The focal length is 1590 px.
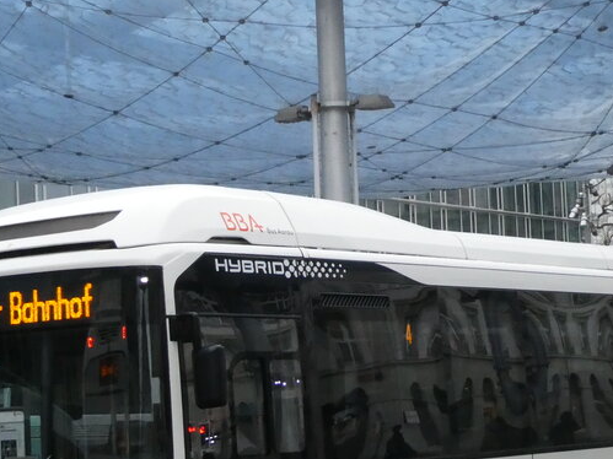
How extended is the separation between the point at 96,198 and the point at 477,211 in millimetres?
53701

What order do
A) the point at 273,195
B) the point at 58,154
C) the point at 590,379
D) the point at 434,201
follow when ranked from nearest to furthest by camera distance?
the point at 273,195, the point at 590,379, the point at 58,154, the point at 434,201

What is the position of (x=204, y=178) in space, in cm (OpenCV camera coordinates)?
(-244, -121, 3833)

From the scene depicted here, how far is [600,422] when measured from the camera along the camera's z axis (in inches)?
558

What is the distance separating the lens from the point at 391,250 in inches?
485

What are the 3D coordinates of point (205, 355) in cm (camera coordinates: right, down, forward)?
(-63, 78, 991)

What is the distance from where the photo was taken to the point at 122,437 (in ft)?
32.3

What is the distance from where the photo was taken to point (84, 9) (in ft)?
79.9

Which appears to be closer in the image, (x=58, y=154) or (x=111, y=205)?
(x=111, y=205)

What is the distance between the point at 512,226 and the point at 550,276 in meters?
53.4

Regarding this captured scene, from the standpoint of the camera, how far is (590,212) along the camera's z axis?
76.2 m

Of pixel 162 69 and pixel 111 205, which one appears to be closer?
pixel 111 205

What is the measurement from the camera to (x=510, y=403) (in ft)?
43.0

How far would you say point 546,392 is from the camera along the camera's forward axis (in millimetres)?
13567

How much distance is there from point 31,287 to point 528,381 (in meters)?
4.81

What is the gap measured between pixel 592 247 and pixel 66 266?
6400mm

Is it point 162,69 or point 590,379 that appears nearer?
point 590,379

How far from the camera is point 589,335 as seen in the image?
14206 millimetres

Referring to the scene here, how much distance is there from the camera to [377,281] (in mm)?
12008

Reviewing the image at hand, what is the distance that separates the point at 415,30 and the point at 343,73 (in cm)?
296

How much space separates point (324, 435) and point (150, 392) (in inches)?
68.2

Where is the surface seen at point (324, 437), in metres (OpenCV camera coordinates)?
(0.13, 1.46, 11.13)

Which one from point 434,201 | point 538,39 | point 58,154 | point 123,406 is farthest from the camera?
point 434,201
